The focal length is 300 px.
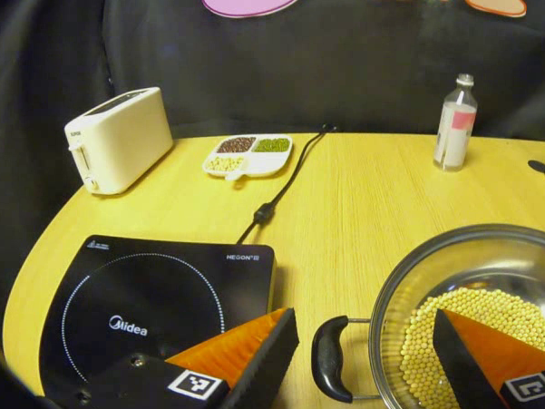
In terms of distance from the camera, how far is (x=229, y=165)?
1.647 ft

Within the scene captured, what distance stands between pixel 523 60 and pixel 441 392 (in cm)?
67.2

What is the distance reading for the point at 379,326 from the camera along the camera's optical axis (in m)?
0.161

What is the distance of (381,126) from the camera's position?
569mm

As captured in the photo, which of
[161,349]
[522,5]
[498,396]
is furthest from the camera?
[522,5]

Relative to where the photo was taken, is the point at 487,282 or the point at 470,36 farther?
the point at 470,36

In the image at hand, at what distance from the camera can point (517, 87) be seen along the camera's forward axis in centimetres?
40.5

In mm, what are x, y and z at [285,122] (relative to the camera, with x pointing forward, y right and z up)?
(630, 21, 206)

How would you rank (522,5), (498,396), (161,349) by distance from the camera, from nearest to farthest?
(498,396)
(161,349)
(522,5)

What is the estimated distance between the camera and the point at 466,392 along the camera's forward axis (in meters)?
0.072

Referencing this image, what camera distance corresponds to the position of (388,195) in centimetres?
39.5

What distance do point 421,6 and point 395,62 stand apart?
144 mm

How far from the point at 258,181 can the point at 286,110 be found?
24.0cm

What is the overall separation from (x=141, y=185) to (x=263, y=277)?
15.17 inches

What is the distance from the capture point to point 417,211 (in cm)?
35.6

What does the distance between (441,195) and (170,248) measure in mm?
373

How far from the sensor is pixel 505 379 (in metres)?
0.057

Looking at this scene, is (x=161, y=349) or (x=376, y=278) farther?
(x=376, y=278)

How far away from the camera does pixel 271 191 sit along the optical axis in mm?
444

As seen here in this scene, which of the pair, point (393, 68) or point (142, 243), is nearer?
point (142, 243)

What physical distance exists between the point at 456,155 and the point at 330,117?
0.287 m

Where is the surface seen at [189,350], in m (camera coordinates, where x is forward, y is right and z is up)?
(0.107, -0.041, -0.069)

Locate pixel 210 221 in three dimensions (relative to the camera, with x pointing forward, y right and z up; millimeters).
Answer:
(407, -89, -27)
